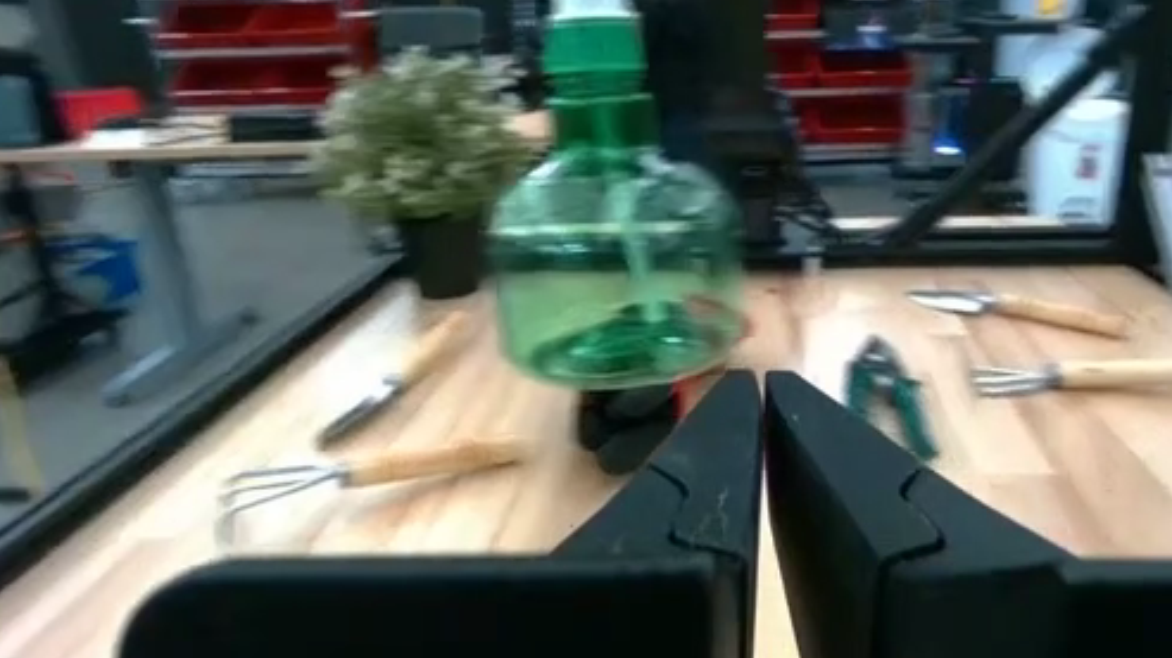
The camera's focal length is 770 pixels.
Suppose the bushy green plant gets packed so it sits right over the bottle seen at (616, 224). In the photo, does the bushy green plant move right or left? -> right
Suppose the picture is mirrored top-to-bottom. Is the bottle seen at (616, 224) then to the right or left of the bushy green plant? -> right
